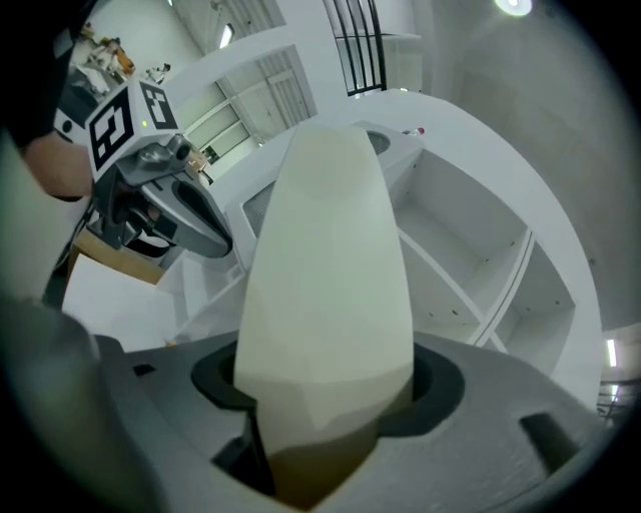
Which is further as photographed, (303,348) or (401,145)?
(401,145)

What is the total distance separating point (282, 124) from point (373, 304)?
11.155ft

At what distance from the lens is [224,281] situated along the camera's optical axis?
0.622 metres

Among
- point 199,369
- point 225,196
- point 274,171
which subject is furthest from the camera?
point 225,196

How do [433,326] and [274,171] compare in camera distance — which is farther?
[274,171]

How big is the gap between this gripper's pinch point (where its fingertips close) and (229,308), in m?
0.413

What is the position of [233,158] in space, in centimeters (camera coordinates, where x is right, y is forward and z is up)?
(-353.5, 497.1, 377.7)

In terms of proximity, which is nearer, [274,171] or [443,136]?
[274,171]

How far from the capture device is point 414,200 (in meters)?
0.562

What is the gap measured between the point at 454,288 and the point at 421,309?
0.746 ft

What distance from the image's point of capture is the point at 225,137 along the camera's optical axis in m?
4.612

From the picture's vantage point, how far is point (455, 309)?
240mm

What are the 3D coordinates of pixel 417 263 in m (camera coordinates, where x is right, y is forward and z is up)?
(0.201, 0.288, -0.021)

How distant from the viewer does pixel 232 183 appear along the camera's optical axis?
3.505 ft

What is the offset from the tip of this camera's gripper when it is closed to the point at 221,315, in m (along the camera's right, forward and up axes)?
(-0.302, 0.291, -0.139)

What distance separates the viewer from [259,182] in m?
0.468

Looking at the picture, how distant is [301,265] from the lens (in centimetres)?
6.2

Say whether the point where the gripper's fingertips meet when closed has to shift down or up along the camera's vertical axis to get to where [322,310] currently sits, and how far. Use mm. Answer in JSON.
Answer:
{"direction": "up", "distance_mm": 32}

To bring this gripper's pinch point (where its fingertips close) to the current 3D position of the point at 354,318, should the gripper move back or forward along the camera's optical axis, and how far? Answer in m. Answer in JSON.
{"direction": "back", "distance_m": 0.052}

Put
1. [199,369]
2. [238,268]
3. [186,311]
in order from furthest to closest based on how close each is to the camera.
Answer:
[238,268], [186,311], [199,369]

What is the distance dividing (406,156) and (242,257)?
528 millimetres

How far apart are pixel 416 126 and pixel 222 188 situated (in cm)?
157.0

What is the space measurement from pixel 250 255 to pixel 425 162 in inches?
23.91

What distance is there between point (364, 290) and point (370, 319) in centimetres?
1.2

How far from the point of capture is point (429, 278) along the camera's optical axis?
0.275 m

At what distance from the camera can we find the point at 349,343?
0.050 metres

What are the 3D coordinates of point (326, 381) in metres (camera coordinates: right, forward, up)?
(0.001, 0.043, -0.045)
